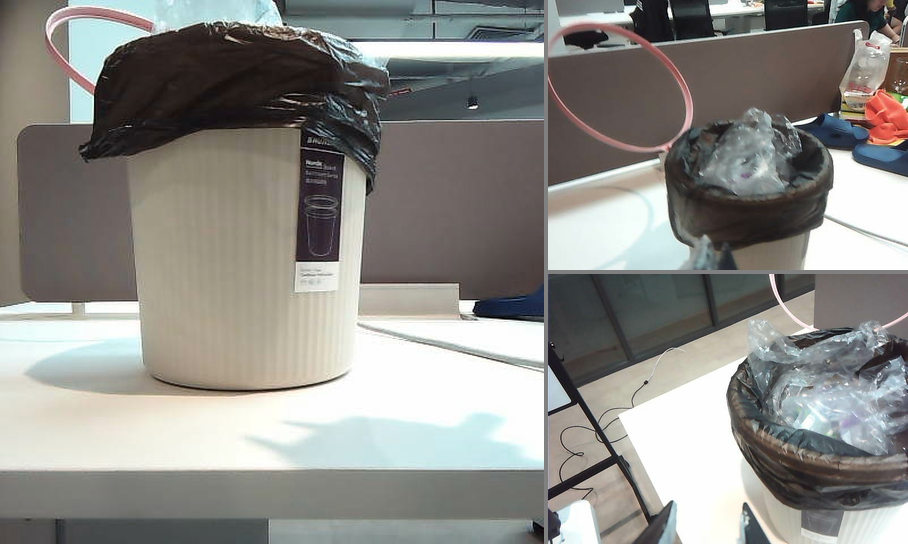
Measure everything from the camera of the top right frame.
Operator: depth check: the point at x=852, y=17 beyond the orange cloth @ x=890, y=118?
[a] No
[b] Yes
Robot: b
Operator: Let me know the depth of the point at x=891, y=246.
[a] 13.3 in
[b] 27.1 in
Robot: b
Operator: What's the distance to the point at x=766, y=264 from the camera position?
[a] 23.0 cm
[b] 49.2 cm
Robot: b
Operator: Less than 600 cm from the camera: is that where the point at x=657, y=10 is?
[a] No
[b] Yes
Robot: b
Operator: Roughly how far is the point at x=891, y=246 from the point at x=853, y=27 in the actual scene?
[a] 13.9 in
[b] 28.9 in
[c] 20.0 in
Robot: b
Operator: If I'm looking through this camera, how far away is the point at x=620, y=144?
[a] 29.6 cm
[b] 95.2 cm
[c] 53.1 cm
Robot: c
